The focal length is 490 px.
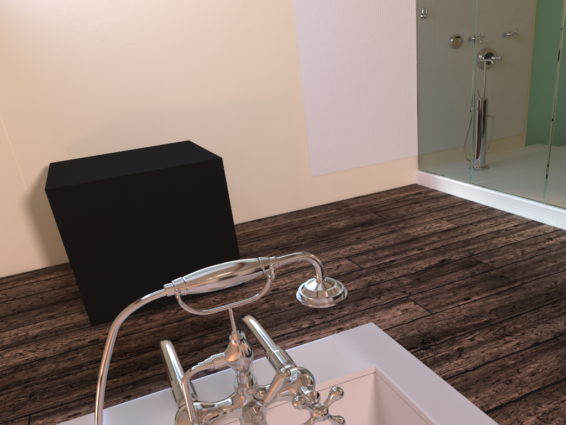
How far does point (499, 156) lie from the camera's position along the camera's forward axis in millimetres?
3531

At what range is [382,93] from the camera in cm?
409

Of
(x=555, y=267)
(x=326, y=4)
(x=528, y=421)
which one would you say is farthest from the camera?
(x=326, y=4)

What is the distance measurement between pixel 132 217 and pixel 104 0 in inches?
62.6

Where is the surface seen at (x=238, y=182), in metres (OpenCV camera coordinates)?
(-0.35, -0.39, 3.84)

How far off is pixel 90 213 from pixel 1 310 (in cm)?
105

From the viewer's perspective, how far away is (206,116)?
3.59 meters

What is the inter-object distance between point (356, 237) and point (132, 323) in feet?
5.28

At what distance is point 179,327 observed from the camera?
8.24 feet

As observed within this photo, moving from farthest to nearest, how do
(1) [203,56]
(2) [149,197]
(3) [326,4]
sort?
(3) [326,4] > (1) [203,56] > (2) [149,197]

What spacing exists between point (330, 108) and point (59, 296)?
2.43 meters

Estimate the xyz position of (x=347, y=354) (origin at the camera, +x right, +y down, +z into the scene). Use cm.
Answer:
(14, 26, 103)

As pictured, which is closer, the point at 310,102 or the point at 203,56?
the point at 203,56

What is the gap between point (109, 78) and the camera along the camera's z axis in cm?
327

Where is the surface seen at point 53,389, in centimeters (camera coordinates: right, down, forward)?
(-100, 69, 214)

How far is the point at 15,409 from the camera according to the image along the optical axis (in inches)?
80.5

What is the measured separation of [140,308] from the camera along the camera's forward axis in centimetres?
269

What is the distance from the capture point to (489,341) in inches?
83.7

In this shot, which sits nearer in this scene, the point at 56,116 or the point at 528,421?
the point at 528,421

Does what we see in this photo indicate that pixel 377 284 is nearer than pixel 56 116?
Yes

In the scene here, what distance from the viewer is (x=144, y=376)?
7.09ft

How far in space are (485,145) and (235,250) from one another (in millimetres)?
2105

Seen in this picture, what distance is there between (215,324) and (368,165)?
2.31 m
